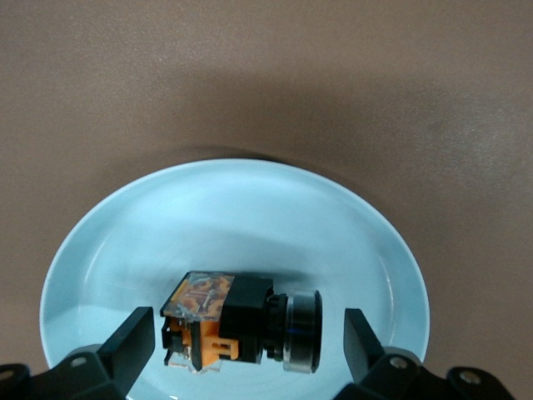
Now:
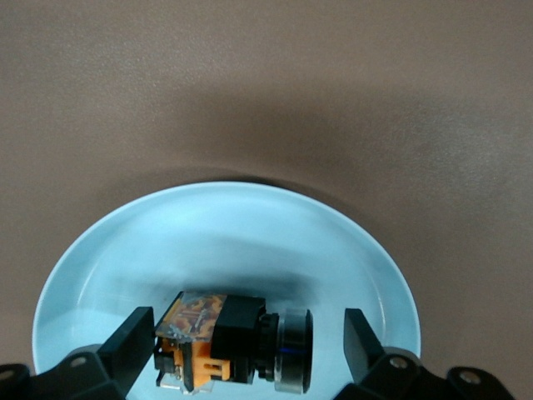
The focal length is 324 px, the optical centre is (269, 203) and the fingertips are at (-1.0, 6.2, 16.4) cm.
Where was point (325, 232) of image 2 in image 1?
[334, 212]
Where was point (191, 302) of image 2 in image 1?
[199, 282]
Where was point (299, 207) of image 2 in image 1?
[308, 185]
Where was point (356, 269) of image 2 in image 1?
[366, 251]
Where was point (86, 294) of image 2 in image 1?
[90, 281]
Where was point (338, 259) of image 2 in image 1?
[347, 240]
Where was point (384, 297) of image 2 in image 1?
[393, 280]
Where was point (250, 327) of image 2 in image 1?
[259, 307]
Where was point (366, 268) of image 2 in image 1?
[376, 250]
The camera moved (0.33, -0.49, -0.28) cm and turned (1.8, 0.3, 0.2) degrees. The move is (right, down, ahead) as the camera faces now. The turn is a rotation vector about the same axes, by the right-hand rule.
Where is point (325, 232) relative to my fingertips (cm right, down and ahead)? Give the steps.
In image 1: (334, 212)
Lens distortion: small
Without the rotation = (334, 212) rotated by (-1.8, -0.3, -0.2) degrees = (332, 222)
Disparity in y = 222 − 232 = -10 px
Pixels from centre = 222 − 203 = 19 px
Depth = (focal length × move down − pixels from centre × move ahead) ÷ disparity = (324 × (-0.49) − 19 × (-0.28)) ÷ (-10) = (-158.76 − (-5.32)) ÷ (-10) = -153.44 ÷ (-10) = 15.3 cm
Right of the camera = (x − centre x) × depth ÷ focal length = (325 − 269) × 15.3 ÷ 324 = 2.6 cm
Down from the camera = (y − centre y) × depth ÷ focal length = (232 − 203) × 15.3 ÷ 324 = 1.4 cm
From the fingertips = (right, down, depth) − fingertips = (2.6, 1.4, 15.3) − (-1.0, 6.2, 16.4) = (3.6, -4.8, -1.1) cm
Would the fingertips close on that exact spot? no
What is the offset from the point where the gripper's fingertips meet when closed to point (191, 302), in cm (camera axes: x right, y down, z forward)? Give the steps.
In image 1: (199, 282)
Lens distortion: small
Without the rotation = (199, 282) rotated by (-1.8, -0.3, -0.2) degrees = (197, 293)
Disparity in y = 293 − 302 = -9 px, too small to triangulate
Depth ≈ 15.6 cm
Right of the camera = (x − centre x) × depth ÷ focal length = (191 − 269) × 15.6 ÷ 324 = -3.8 cm
Down from the camera = (y − centre y) × depth ÷ focal length = (302 − 203) × 15.6 ÷ 324 = 4.8 cm
From the fingertips = (right, down, depth) − fingertips = (-3.8, 4.8, 15.6) − (-1.0, 6.2, 16.4) = (-2.8, -1.4, -0.8) cm
Would the fingertips close on that exact spot? maybe
